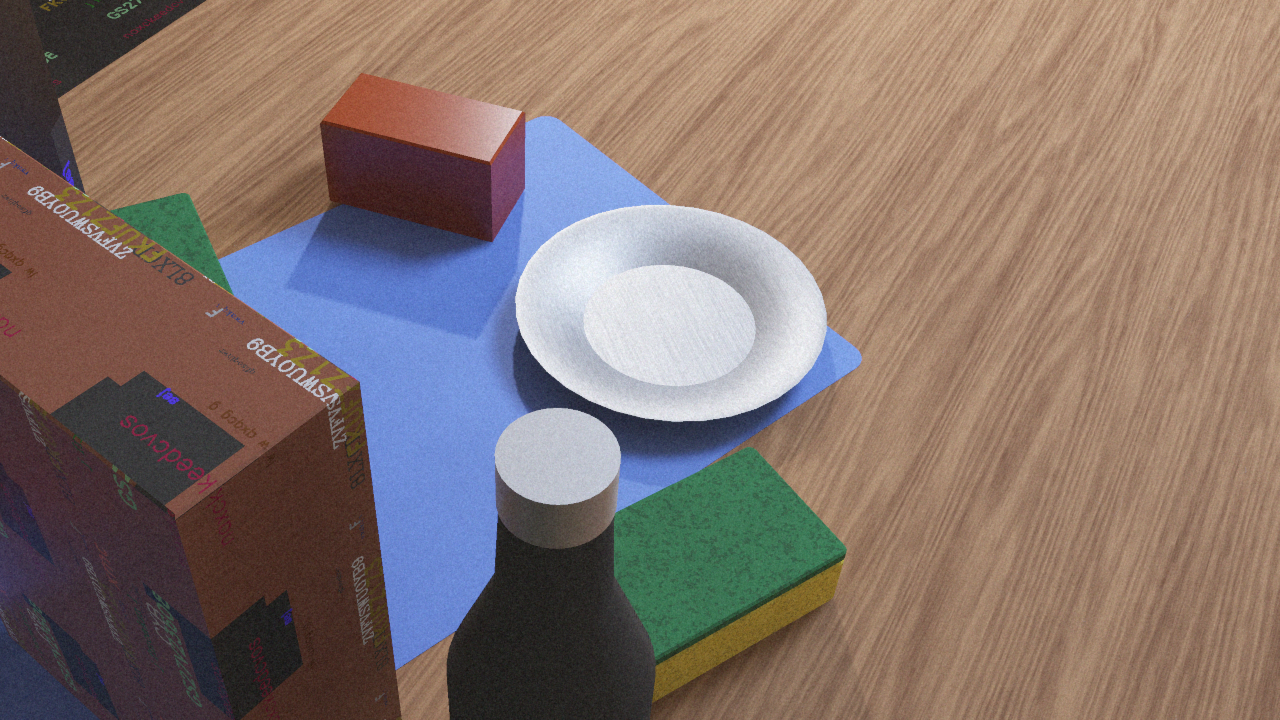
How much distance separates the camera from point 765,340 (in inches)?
26.53

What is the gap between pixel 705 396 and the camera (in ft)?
2.098

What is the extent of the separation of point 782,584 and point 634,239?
24.0cm

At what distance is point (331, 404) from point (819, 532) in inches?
10.36

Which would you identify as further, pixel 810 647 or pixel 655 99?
pixel 655 99

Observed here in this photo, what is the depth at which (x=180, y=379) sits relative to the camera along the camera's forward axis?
35.4cm

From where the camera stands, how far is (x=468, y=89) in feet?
2.685

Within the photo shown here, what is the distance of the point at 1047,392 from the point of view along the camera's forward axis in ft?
2.203

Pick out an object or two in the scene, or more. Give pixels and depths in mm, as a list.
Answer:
- sponge (721, 564): 544 mm

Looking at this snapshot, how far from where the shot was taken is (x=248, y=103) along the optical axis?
2.608 ft

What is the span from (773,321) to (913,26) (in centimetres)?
31.8

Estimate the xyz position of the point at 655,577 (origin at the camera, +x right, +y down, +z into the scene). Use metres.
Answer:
(0.006, 0.086, 0.538)

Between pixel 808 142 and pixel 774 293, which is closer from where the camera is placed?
pixel 774 293

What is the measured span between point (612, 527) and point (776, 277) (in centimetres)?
37.8

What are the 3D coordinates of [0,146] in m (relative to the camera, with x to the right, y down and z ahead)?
(-0.196, -0.065, 0.416)

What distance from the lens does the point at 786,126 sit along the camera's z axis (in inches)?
31.98

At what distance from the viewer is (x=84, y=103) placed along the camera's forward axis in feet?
2.575
